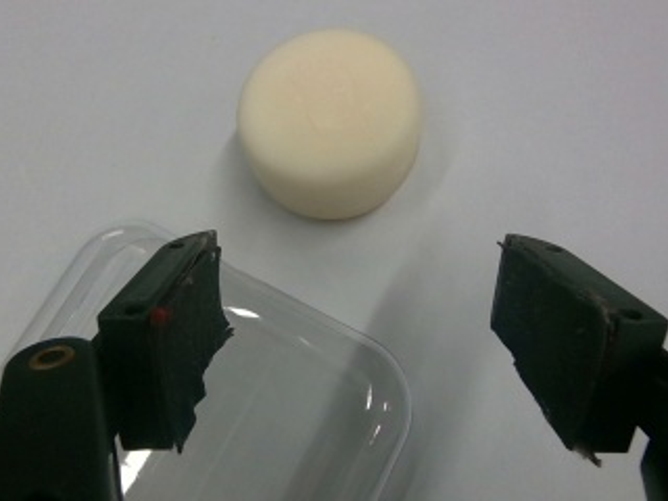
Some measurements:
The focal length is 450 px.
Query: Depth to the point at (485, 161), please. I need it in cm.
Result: around 17.9 cm
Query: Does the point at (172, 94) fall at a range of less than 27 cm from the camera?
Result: yes
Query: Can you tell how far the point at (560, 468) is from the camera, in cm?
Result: around 14.3 cm
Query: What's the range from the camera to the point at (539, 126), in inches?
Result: around 7.1 in
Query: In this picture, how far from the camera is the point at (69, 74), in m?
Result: around 0.220 m
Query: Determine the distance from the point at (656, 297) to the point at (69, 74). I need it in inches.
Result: around 10.6 in
